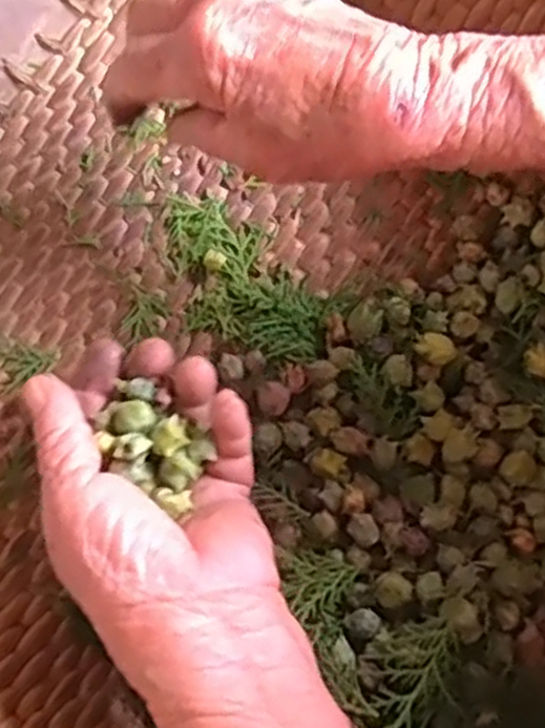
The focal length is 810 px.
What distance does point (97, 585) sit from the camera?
10.61 inches

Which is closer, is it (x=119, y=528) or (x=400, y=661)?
(x=119, y=528)

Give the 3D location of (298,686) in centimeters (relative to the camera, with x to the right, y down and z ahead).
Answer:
(0.8, 10.2, 26.3)

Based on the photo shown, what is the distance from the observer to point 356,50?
10.23 inches

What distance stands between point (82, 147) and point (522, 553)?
0.876 feet

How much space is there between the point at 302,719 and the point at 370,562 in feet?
0.334

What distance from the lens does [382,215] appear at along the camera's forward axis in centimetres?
39.5

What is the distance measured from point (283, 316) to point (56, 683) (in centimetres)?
18.4

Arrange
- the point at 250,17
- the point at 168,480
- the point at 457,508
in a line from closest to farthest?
1. the point at 250,17
2. the point at 168,480
3. the point at 457,508

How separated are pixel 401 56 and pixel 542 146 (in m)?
0.055

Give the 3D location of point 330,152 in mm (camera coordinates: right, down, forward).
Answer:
(19, -70, 268)

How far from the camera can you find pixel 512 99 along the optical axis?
0.256 meters

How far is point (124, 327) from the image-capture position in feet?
1.233

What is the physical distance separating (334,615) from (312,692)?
7.2 cm

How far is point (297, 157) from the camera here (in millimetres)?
273

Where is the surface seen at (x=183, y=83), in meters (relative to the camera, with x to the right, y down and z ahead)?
(-0.031, -0.096, 0.273)

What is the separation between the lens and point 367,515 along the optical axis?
350 mm

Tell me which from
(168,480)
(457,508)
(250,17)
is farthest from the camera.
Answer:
(457,508)

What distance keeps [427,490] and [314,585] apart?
6.3 centimetres

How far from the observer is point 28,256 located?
14.69 inches

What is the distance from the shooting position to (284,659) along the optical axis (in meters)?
0.266

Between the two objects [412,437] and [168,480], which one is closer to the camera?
[168,480]
